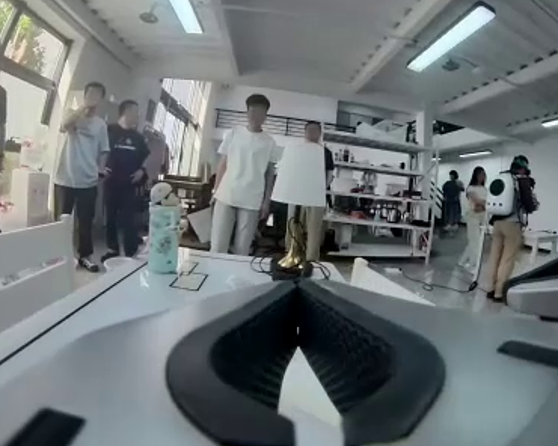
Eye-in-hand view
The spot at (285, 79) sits 3.2 m from the camera.
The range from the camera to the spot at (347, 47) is 2.3 m.
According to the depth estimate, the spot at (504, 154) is 3.8 m from the camera.
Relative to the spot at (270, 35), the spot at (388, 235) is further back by 1.7 m.
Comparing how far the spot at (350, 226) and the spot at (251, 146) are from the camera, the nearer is the spot at (251, 146).
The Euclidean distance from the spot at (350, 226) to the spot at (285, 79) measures 2.6 m.
